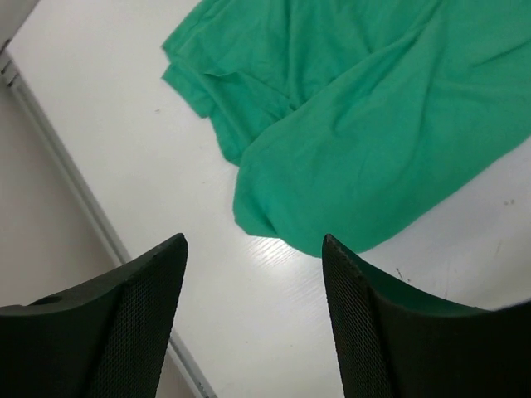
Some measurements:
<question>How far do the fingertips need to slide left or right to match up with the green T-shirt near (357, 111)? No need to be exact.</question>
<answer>Right by 9 cm</answer>
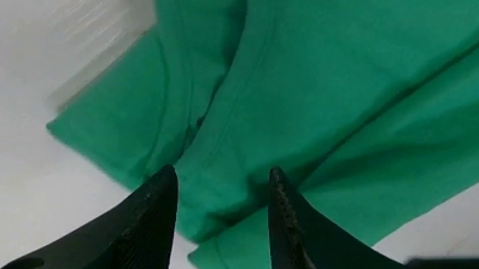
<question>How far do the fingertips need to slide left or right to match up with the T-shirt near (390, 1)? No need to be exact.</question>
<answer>Right by 6 cm</answer>
